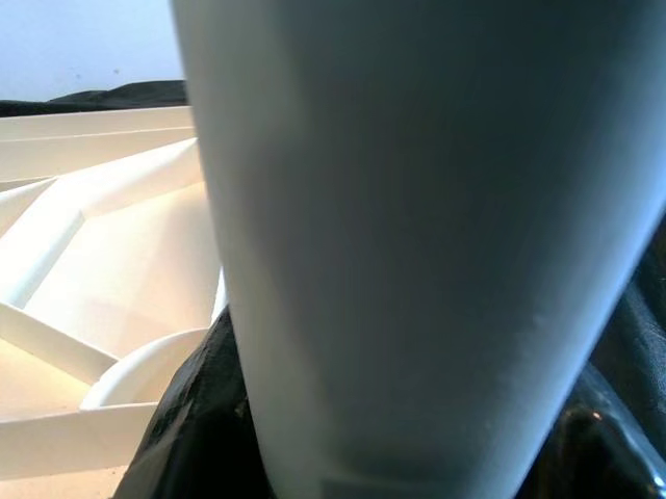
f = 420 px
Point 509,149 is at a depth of 1.7 inches.
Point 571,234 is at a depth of 2.0 inches.
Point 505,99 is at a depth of 1.6 inches.
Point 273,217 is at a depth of 2.0 inches.
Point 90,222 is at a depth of 8.6 inches.
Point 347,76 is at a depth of 1.6 inches.
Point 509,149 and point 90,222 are 8.9 inches apart.
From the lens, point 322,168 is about 1.8 inches away.
